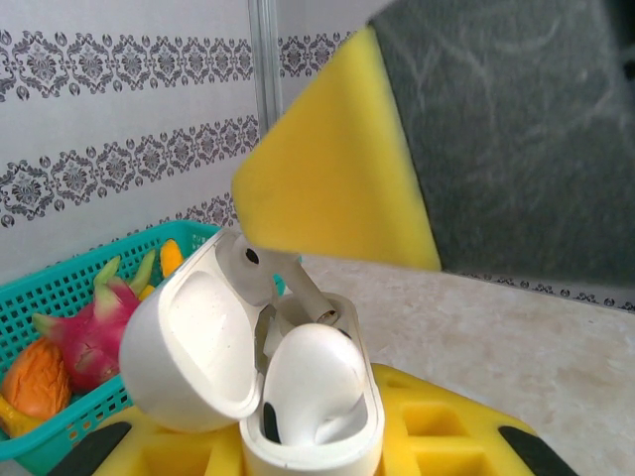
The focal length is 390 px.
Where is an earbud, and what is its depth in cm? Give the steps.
Location: (316, 377)
Endpoints: (267, 374), (359, 400)
Size in pixels = sqrt((359 - 267)^2 + (400 - 374)^2) = 96 px
Actual size: about 1.7 cm
Distance from the camera = focal length * actual size / size in pixels = 390 * 1.7 / 96 = 6.9 cm
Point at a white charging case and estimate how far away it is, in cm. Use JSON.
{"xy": [190, 376], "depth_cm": 6.0}
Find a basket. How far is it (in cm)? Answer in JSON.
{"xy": [61, 290], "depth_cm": 48.7}
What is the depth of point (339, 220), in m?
0.059
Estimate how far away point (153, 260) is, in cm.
53.1
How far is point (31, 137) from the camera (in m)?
0.451
